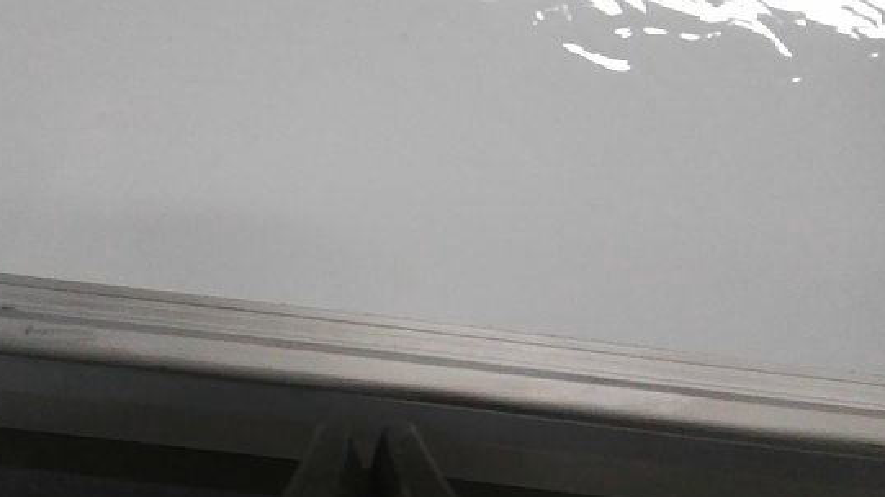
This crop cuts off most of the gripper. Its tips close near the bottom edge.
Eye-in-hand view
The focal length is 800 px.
Along where the gripper points, the separation between its tips and the ledge at pixel (x=336, y=342) is 9.2 centimetres.
The side-to-side move that centers the gripper on the ledge at pixel (x=336, y=342) is 0.7 centimetres to the left.
